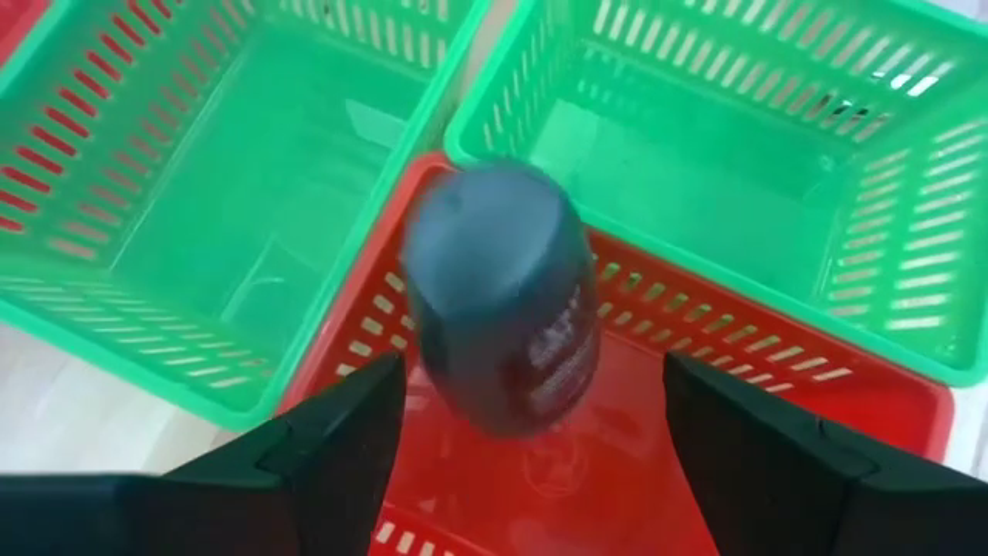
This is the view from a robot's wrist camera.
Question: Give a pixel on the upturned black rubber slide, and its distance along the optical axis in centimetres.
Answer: I can't answer that: there isn't an upturned black rubber slide in the photo.

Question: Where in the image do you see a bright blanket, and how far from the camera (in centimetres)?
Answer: I can't see the bright blanket here.

Question: Is there a dark rounded bottle in this image?
Answer: yes

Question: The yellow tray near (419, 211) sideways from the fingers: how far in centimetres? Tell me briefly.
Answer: I can't see the yellow tray here.

